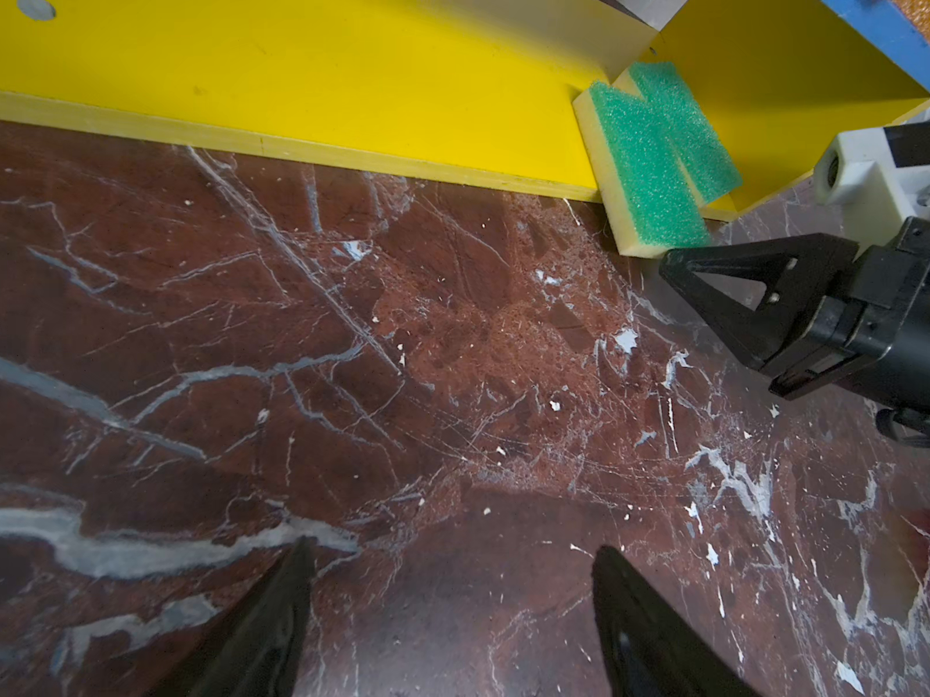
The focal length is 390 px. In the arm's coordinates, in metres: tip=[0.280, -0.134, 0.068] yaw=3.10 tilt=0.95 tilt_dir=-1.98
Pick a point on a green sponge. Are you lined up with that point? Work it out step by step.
Green sponge: at (653, 81)
Spot straight below the gripper: (373, 556)
Error right in the image ≈ 0.189 m
Error up in the image ≈ 0.307 m
Image right, in the arm's axes = (cos(yaw), sin(yaw)) = (cos(3.10), sin(3.10)) = (-0.999, 0.042)
Image up, in the arm's axes = (-sin(yaw), cos(yaw)) = (-0.042, -0.999)
Move = error right * image right + error up * image up = 0.189 * (-0.999, 0.042) + 0.307 * (-0.042, -0.999) = (-0.202, -0.299) m
Target = tip + move = (0.280, -0.134) + (-0.202, -0.299) = (0.078, -0.433) m
Distance to move = sqrt((-0.202)^2 + (-0.299)^2) = 0.361 m
Lined up (within 0.02 m)? 0.361 >= 0.02, so no
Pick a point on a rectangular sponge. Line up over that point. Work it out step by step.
Rectangular sponge: at (657, 223)
Spot straight below the gripper: (373, 556)
Error right in the image ≈ 0.161 m
Error up in the image ≈ 0.173 m
Image right, in the arm's axes = (cos(yaw), sin(yaw)) = (cos(3.10), sin(3.10)) = (-0.999, 0.042)
Image up, in the arm's axes = (-sin(yaw), cos(yaw)) = (-0.042, -0.999)
Move = error right * image right + error up * image up = 0.161 * (-0.999, 0.042) + 0.173 * (-0.042, -0.999) = (-0.168, -0.166) m
Target = tip + move = (0.280, -0.134) + (-0.168, -0.166) = (0.112, -0.300) m
Distance to move = sqrt((-0.168)^2 + (-0.166)^2) = 0.236 m
Lined up before the move (within 0.02 m)? 0.236 >= 0.02, so no
